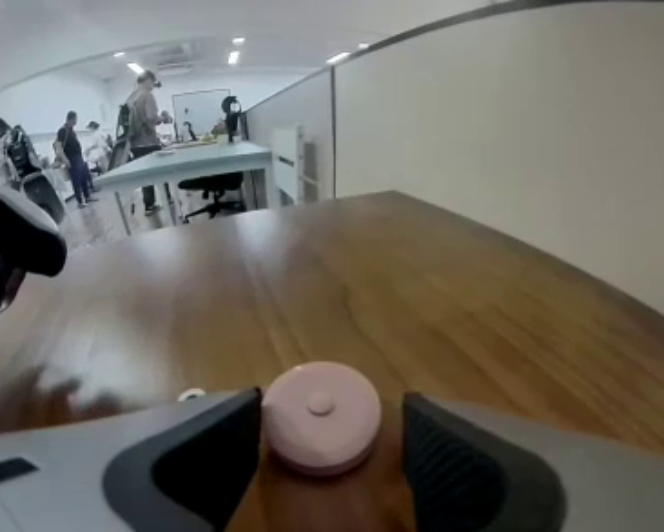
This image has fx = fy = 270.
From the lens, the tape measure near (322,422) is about 10.1 cm away.
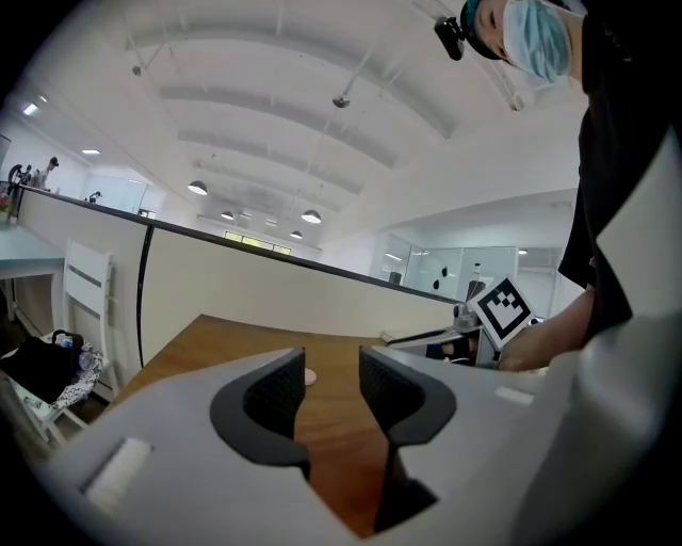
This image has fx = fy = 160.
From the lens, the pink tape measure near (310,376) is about 33.1 cm away.
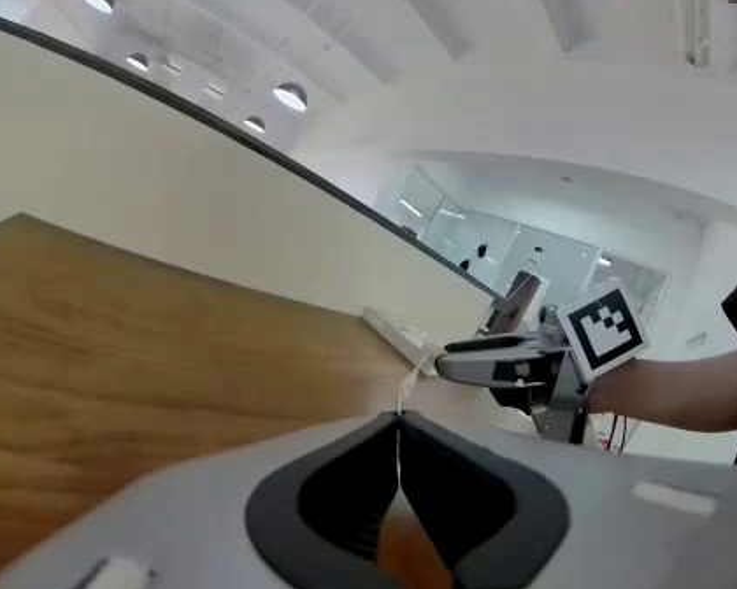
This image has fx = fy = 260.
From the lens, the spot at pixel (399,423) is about 10.0 cm away.
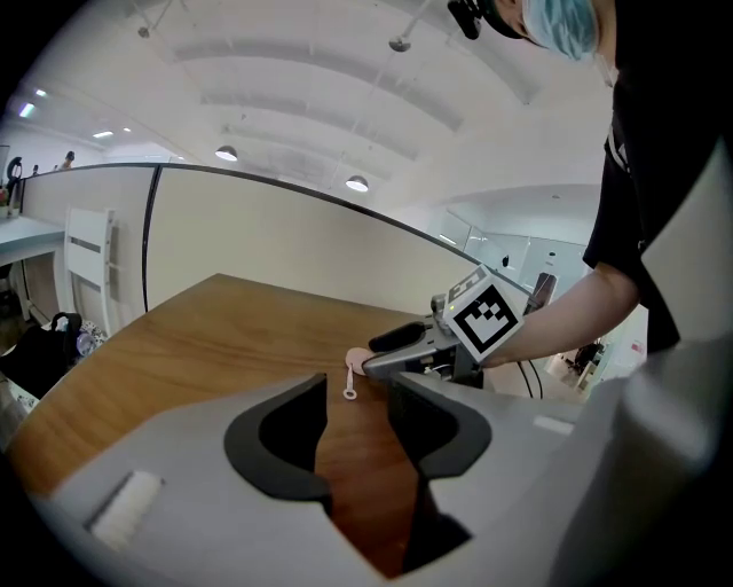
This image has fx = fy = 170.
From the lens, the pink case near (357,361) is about 23.6 cm away.
